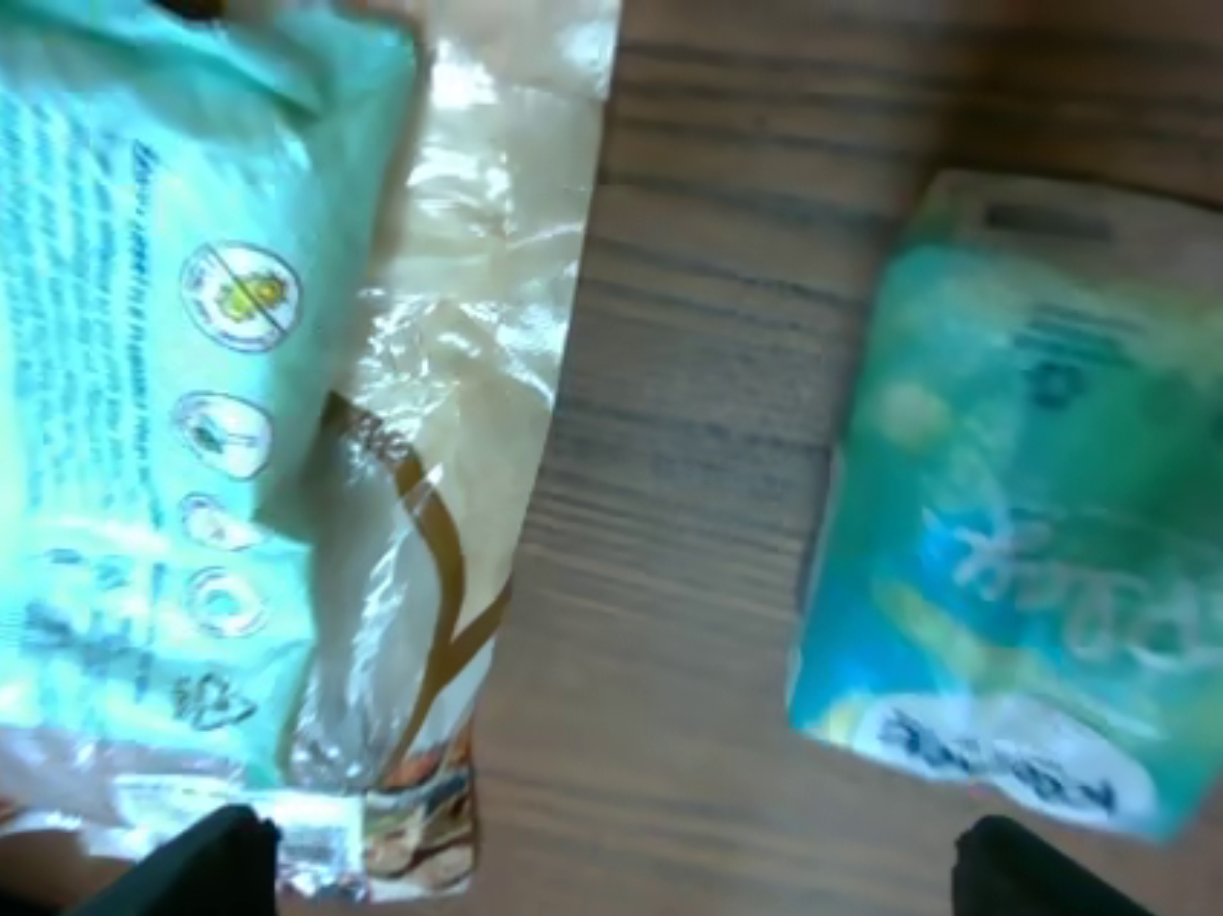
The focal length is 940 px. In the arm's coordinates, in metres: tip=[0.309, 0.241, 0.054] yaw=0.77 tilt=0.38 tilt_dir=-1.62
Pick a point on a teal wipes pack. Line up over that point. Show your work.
Teal wipes pack: at (50, 186)
Where the gripper would land: (755, 496)
Error right in the image ≈ -0.072 m
Error up in the image ≈ 0.053 m
Image right, in the arm's axes = (cos(yaw), sin(yaw)) = (cos(0.77), sin(0.77)) = (0.718, 0.696)
Image up, in the arm's axes = (-sin(yaw), cos(yaw)) = (-0.696, 0.718)
Move = error right × image right + error up × image up = -0.072 × (0.718, 0.696) + 0.053 × (-0.696, 0.718) = (-0.089, -0.012) m
Goal = tip + move = (0.309, 0.241) + (-0.089, -0.012) = (0.220, 0.229) m
Distance to move = √((-0.089)² + (-0.012)²) = 0.090 m
Lined up already (within 0.02 m)? 0.090 ≥ 0.02, so no
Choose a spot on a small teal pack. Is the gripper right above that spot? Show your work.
Small teal pack: at (1181, 388)
Where the gripper would land: (755, 496)
Error right in the image ≈ 0.042 m
Error up in the image ≈ 0.043 m
Image right, in the arm's axes = (cos(yaw), sin(yaw)) = (cos(0.77), sin(0.77)) = (0.718, 0.696)
Image up, in the arm's axes = (-sin(yaw), cos(yaw)) = (-0.696, 0.718)
Move = error right × image right + error up × image up = 0.042 × (0.718, 0.696) + 0.043 × (-0.696, 0.718) = (0.000, 0.060) m
Goal = tip + move = (0.309, 0.241) + (0.000, 0.060) = (0.309, 0.301) m
Distance to move = √(0.000² + 0.060²) = 0.060 m
Lined up (within 0.02 m)? 0.060 ≥ 0.02, so no
